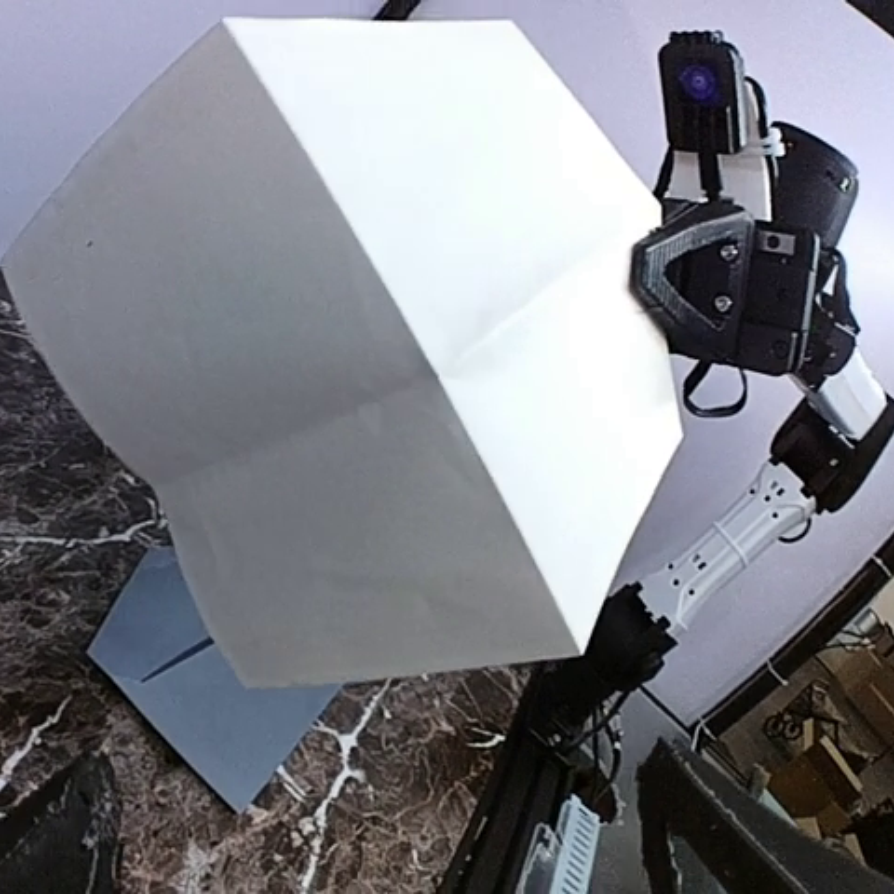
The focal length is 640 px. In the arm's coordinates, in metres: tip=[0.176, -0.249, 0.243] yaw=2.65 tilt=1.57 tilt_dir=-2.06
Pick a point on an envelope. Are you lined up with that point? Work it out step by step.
Envelope: at (323, 287)
Going straight down, the gripper lands: below the picture
Offset right in the picture: about -0.047 m
Offset up in the picture: about 0.086 m
Picture right, in the arm's axes = (cos(yaw), sin(yaw)) = (cos(2.65), sin(2.65)) = (-0.882, 0.472)
Picture up, in the arm's axes = (-sin(yaw), cos(yaw)) = (-0.472, -0.882)
Move = offset right * picture right + offset up * picture up = -0.047 * (-0.882, 0.472) + 0.086 * (-0.472, -0.882) = (0.001, -0.098) m
Target = tip + move = (0.176, -0.249) + (0.001, -0.098) = (0.177, -0.347) m
Distance to move = sqrt(0.001^2 + (-0.098)^2) = 0.098 m
Lined up (within 0.02 m)? 0.098 >= 0.02, so no
